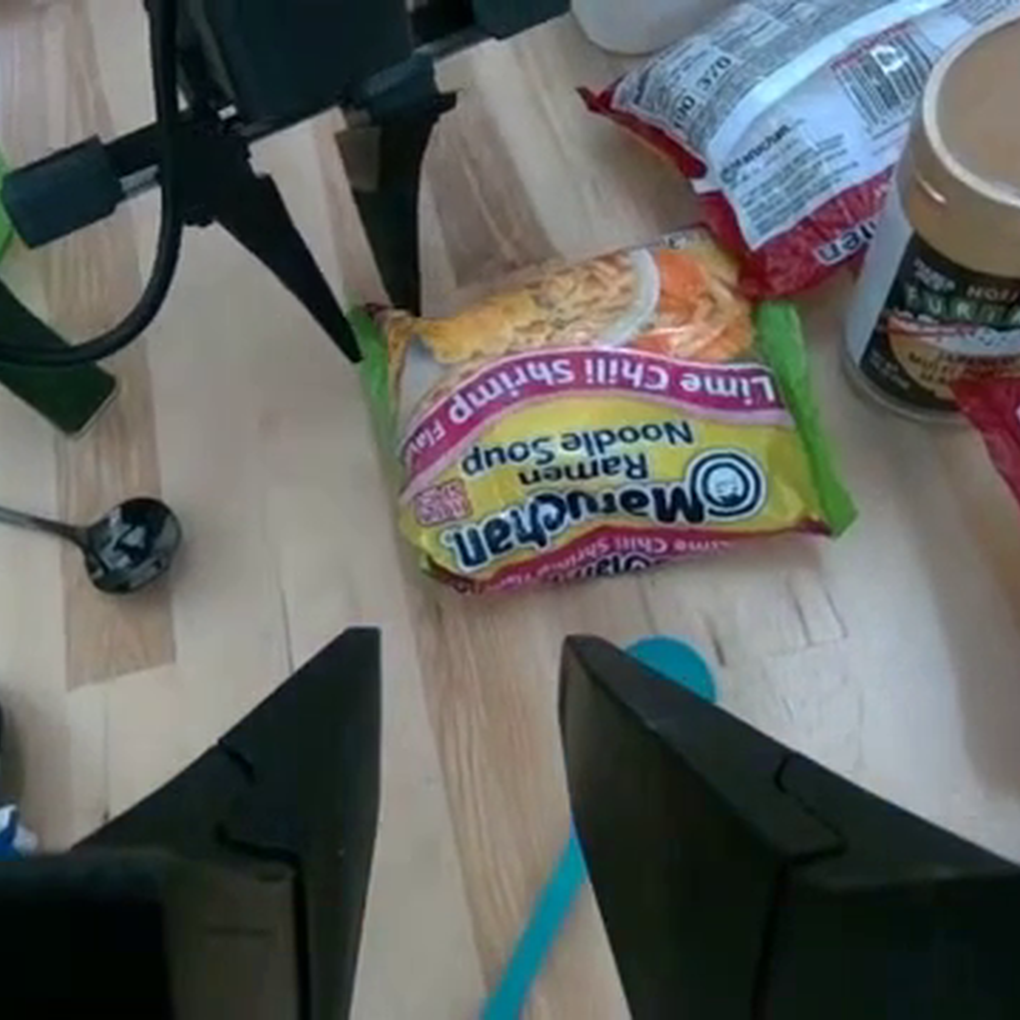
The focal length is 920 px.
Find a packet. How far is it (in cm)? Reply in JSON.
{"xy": [774, 103], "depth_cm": 29.4}
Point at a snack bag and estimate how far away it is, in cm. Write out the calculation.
Location: (599, 412)
Edges: (401, 466), (804, 373)
Span in pixels = √((804 − 401)² + (466 − 373)²) = 414 px
Actual span ≈ 12.7 cm
Depth = focal length × actual span / span in pixels = 920 × 12.7 / 414 = 28.2 cm
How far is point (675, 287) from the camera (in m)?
0.29
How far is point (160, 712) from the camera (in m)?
0.33
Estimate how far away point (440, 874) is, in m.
0.29
